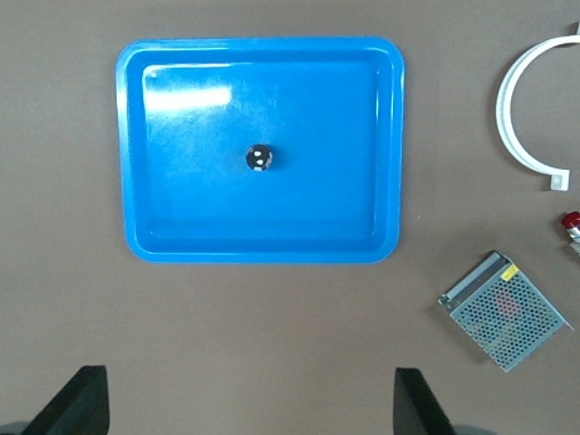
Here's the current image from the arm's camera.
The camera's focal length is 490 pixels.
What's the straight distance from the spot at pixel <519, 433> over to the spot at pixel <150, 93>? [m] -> 0.668 m.
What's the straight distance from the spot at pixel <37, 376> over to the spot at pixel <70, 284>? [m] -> 0.144 m.
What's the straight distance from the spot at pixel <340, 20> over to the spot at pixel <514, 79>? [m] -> 0.213 m.
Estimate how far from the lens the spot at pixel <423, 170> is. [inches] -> 23.9 in.
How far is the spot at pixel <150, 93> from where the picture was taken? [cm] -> 58.8 cm.
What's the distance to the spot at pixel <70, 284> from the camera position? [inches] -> 25.1 in.
